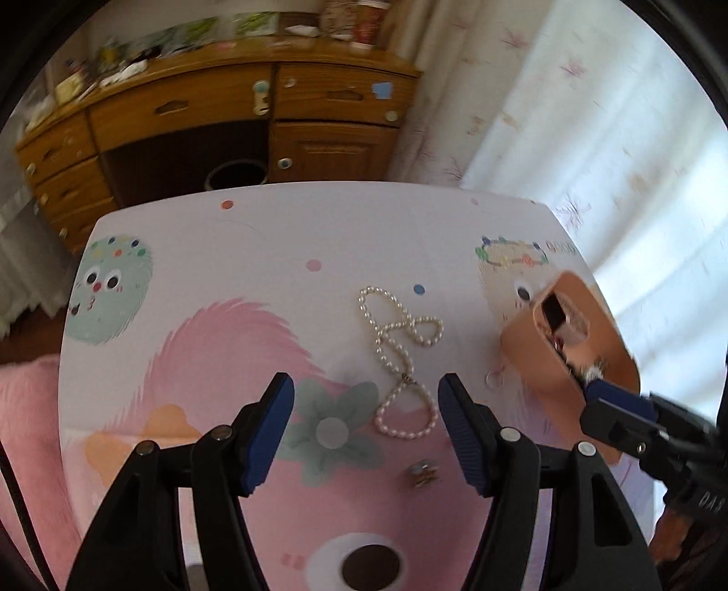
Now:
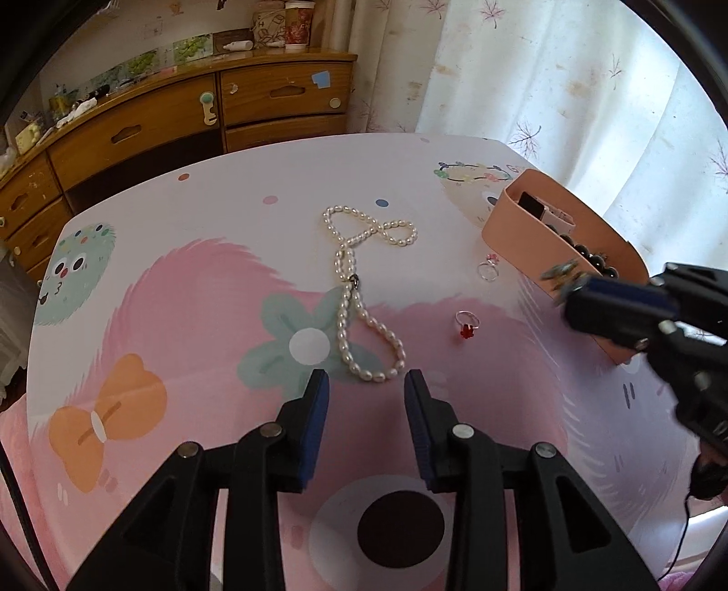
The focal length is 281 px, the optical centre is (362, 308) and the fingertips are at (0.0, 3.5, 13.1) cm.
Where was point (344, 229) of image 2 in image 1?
[376, 314]
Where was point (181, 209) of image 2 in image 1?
[223, 251]
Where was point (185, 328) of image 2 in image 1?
[226, 394]
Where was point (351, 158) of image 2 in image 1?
[399, 220]
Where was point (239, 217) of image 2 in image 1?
[281, 280]
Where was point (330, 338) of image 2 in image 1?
[349, 429]
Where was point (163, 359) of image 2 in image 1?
[204, 418]
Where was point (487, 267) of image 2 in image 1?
[495, 376]
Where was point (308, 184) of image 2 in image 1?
[353, 250]
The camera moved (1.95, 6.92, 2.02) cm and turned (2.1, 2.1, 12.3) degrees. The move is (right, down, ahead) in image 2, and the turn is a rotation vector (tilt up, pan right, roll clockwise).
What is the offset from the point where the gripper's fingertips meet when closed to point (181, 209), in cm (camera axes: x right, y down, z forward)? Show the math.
Same point in image 1: (223, 251)
Lens distortion: too large to triangulate
Depth: about 18.7 cm
Right of the camera: about -15.1 cm
Down from the camera: about -8.2 cm
From the fingertips = (right, down, depth) - fingertips = (-15.1, -8.2, 18.7) - (0.0, 3.5, 13.1) = (-15.1, -11.7, 5.6) cm
If I closed now, would that point be between the fingertips? no
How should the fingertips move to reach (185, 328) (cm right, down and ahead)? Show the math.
Same point in image 1: (226, 394)
Lens distortion: too large to triangulate
Depth: about 13.5 cm
Right of the camera: about -9.9 cm
Down from the camera: about 1.1 cm
From the fingertips = (right, down, depth) - fingertips = (-9.9, 1.1, 13.5) - (0.0, 3.5, 13.1) = (-9.9, -2.4, 0.4) cm
If I closed now, would that point be between the fingertips? no
